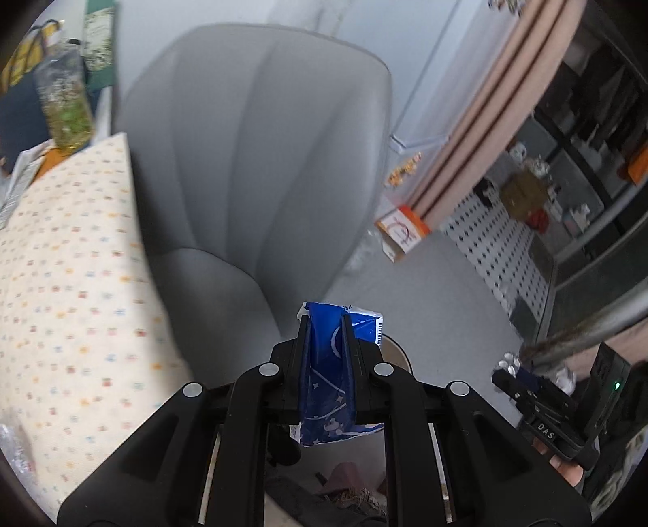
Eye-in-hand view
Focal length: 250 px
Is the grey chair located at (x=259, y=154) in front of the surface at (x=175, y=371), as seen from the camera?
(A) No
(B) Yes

(A)

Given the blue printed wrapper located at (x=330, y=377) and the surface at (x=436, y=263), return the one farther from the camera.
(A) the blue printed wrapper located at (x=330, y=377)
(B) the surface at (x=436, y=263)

(B)

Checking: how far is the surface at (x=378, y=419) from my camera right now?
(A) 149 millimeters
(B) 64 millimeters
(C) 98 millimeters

(B)

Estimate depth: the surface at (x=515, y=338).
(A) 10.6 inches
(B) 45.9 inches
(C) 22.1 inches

(B)

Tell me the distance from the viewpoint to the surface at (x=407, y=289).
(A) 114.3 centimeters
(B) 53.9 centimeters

(A)

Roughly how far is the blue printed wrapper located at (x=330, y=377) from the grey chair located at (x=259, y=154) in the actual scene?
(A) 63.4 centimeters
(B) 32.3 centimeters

(B)

